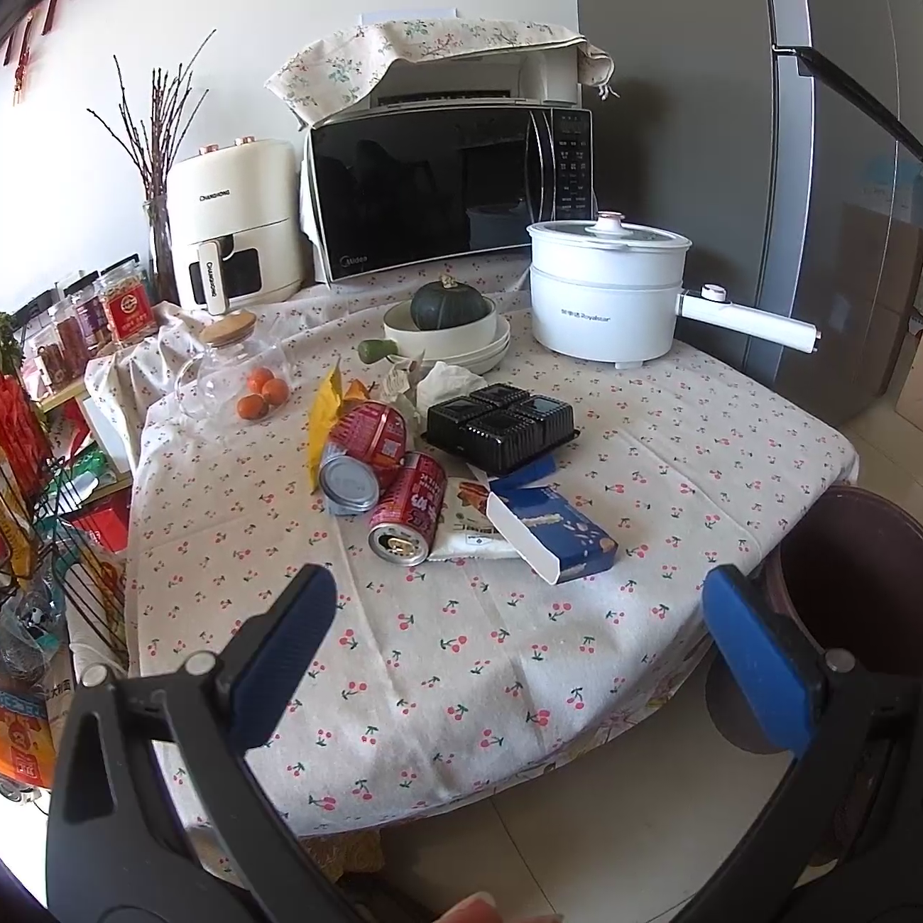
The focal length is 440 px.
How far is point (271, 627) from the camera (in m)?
0.075
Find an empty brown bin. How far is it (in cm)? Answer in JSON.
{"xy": [870, 575], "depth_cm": 40.2}
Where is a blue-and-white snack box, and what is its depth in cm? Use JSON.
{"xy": [554, 532], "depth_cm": 29.8}
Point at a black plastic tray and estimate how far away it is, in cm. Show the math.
Location: (501, 425)
Edges: (444, 449), (571, 404)
Size in pixels = sqrt((571 - 444)**2 + (449 - 404)**2) = 135 px
Real size ~ 12.4 cm
Depth = focal length * real size / size in pixels = 440 * 12.4 / 135 = 40.4 cm
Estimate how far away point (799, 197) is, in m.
0.458
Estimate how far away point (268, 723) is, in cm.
6.4
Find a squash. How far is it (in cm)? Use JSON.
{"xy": [447, 307], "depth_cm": 52.2}
